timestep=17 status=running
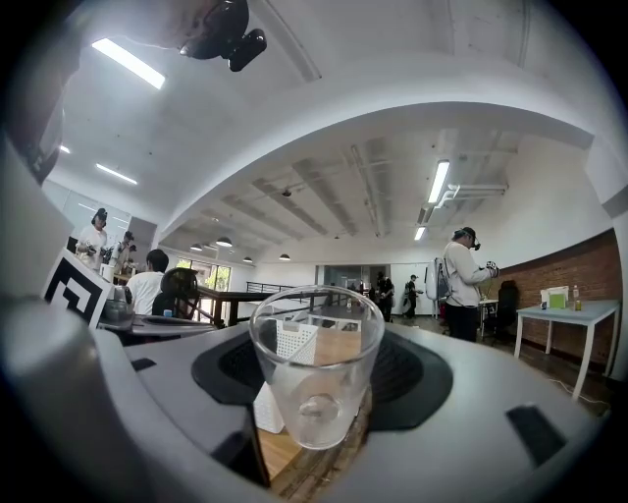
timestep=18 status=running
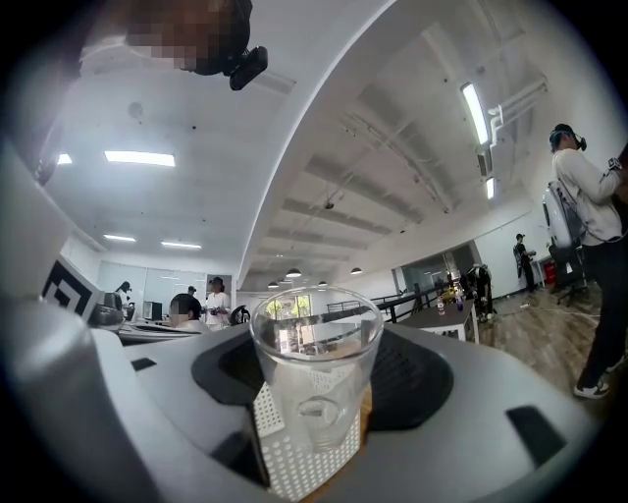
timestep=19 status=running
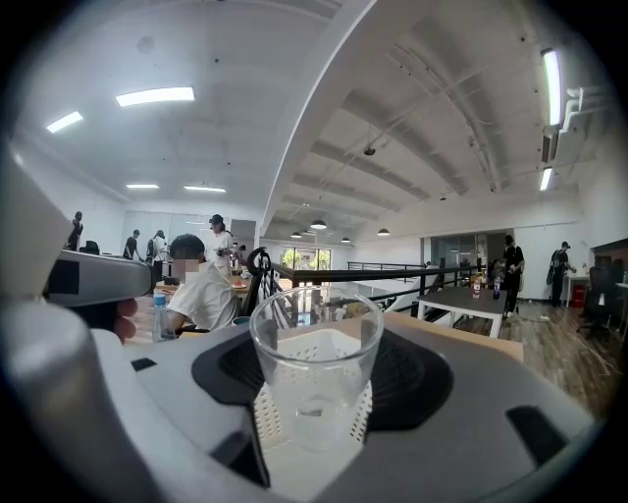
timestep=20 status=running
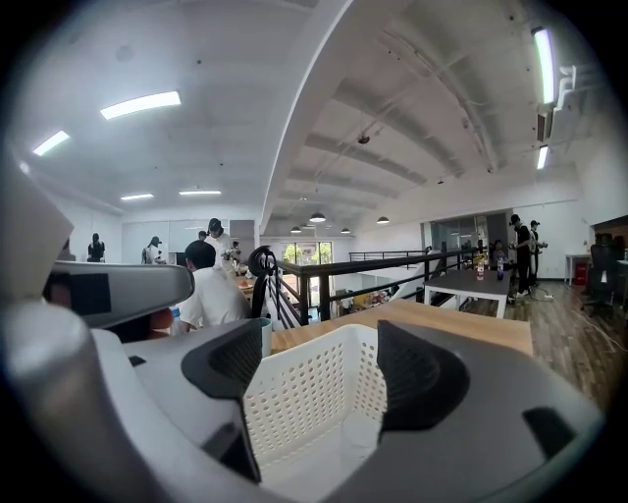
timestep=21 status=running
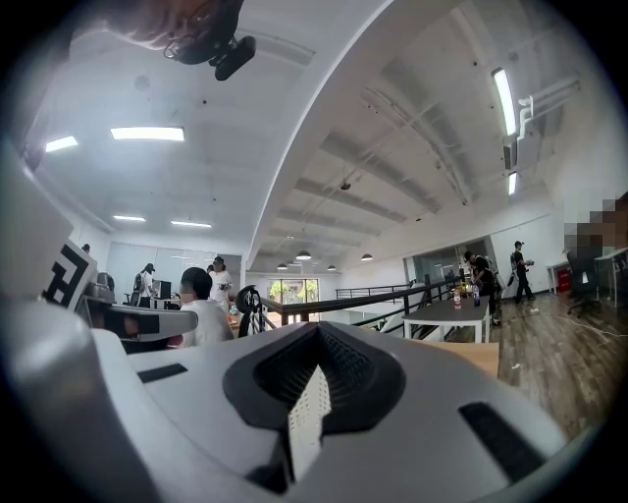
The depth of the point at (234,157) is 2.50 metres.
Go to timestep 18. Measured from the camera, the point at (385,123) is 1.80 metres away.
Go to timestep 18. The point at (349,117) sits 1.67 metres from the camera.
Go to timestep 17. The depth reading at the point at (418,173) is 2.58 metres.
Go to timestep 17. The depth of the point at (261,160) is 1.15 metres.
